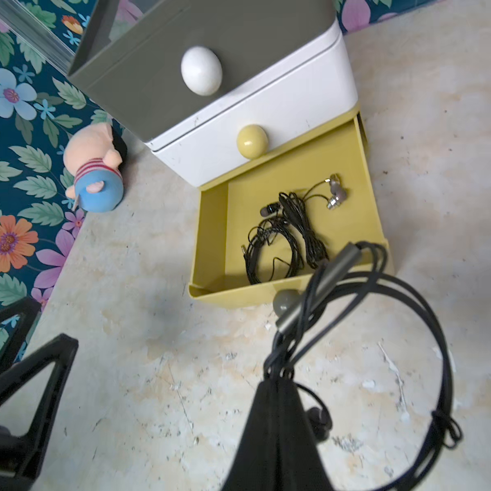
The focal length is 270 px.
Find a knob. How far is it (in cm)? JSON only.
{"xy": [200, 65], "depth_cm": 18.8}
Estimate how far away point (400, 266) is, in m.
0.254
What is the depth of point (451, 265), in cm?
23.5
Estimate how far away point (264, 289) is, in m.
0.256
